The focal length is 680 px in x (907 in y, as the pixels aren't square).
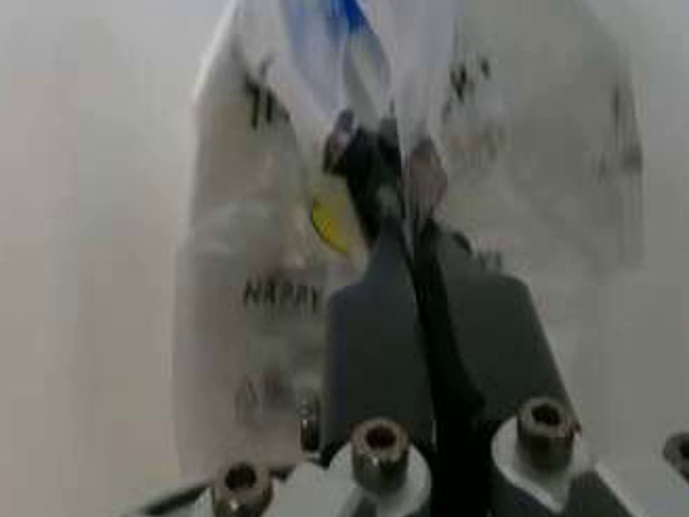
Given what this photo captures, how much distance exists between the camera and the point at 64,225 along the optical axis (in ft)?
2.25

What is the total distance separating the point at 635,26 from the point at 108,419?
56.1 centimetres

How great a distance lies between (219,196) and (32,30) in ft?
0.91

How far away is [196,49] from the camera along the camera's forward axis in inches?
24.18

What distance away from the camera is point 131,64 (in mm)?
638

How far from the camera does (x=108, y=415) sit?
2.299 ft

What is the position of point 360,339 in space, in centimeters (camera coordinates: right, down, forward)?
(0.3, 1.0, 11.1)

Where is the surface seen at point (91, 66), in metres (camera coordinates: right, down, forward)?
(-0.243, -0.138, 0.651)

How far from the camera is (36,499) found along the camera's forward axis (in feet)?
2.45

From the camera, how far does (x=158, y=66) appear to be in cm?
63.0

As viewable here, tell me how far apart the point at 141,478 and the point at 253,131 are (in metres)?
0.32

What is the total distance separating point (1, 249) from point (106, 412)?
0.17 metres

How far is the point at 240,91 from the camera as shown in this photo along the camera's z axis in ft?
1.73

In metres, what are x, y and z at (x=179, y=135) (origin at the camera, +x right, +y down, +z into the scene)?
(-0.153, -0.085, 0.631)

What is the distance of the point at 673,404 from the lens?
535 mm

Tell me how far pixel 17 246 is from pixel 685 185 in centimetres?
62.9

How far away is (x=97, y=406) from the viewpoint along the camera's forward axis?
2.306ft
